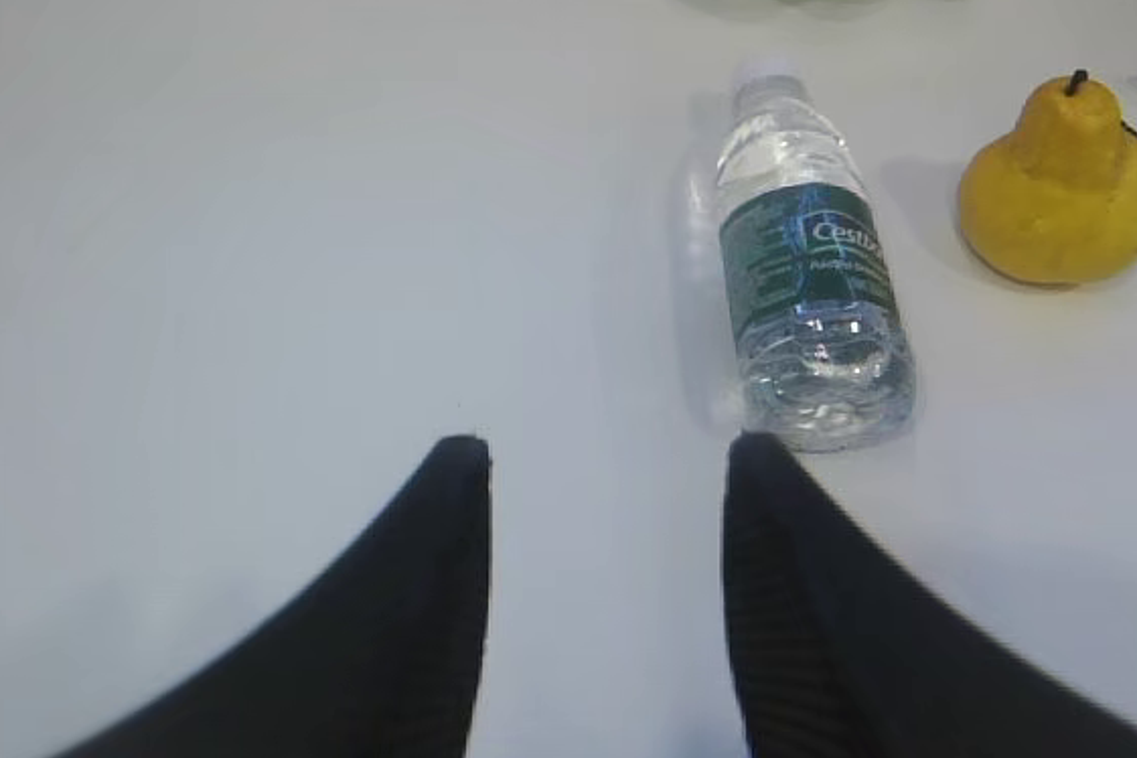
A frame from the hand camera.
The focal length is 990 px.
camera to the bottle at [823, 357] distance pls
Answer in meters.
0.330
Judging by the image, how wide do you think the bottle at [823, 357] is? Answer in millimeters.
55
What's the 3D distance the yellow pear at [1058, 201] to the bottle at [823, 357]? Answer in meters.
0.122
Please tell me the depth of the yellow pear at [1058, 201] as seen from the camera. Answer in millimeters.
377
